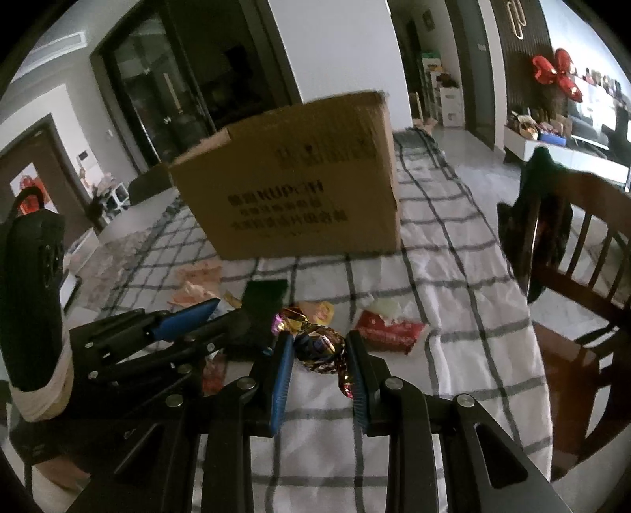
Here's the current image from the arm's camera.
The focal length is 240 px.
Camera distance of the spot at x=208, y=164? Answer in inches. Digits only.
8.0
Estimate the camera's range to the spot at x=167, y=149. Answer in inches. Digits only.
60.3
In this photo, does the spot at x=387, y=295 lie less than 5 in from the point the shot was taken from? Yes or no?
no
